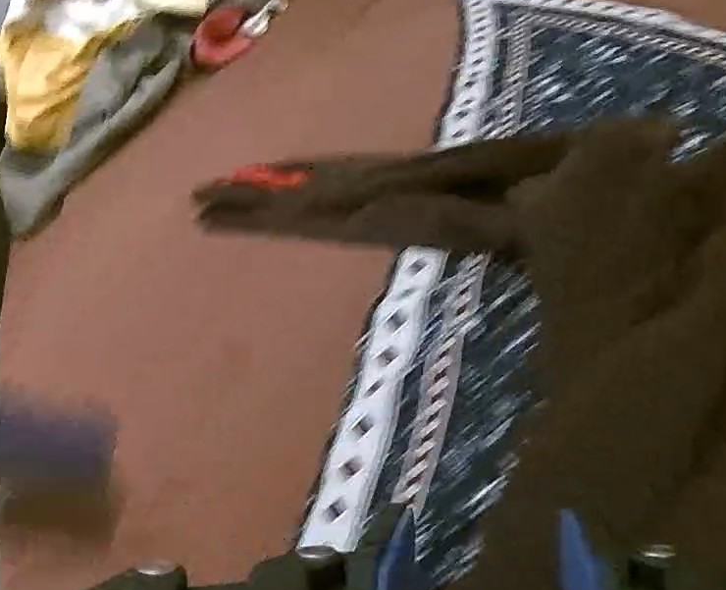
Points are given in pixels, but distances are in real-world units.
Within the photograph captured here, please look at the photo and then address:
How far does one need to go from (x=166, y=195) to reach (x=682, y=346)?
46.9 centimetres

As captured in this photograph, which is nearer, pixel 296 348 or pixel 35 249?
pixel 296 348

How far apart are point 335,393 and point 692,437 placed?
18.1 centimetres

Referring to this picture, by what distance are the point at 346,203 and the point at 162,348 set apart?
149 millimetres

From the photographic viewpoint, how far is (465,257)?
37.6 centimetres

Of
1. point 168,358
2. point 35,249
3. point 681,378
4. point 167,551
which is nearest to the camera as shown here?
point 681,378

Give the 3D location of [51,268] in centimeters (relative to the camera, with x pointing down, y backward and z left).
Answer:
(-2.9, -63.6, 29.0)

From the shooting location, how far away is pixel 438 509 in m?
0.280

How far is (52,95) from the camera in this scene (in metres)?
0.762

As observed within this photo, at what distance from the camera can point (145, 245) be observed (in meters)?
0.566

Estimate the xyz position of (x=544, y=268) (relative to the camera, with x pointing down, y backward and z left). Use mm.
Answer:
(-13, -330, -84)

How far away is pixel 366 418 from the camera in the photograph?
336 mm

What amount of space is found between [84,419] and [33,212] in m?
0.377

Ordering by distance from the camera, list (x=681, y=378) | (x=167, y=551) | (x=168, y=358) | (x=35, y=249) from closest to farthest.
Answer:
(x=681, y=378) < (x=167, y=551) < (x=168, y=358) < (x=35, y=249)

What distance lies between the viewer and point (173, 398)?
16.55 inches

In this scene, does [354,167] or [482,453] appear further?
[354,167]

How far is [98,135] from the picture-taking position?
29.56 inches

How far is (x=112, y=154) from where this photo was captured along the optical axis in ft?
2.506

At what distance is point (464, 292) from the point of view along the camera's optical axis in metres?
0.360

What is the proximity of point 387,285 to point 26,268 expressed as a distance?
0.442m

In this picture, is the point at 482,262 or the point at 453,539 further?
the point at 482,262

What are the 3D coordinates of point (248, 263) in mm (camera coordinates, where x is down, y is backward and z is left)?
(-21, -477, 75)

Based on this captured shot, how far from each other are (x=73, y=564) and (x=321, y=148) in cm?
33.4
